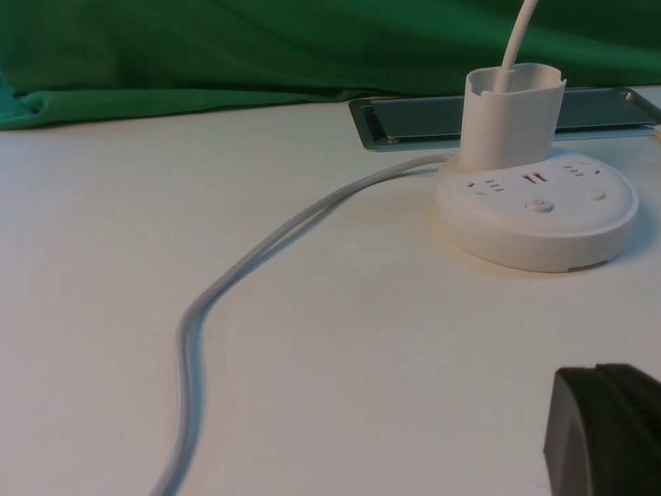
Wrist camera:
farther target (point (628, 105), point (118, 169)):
point (628, 105)
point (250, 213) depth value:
458 millimetres
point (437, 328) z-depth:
349 millimetres
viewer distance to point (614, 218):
387 millimetres
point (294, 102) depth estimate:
634 millimetres
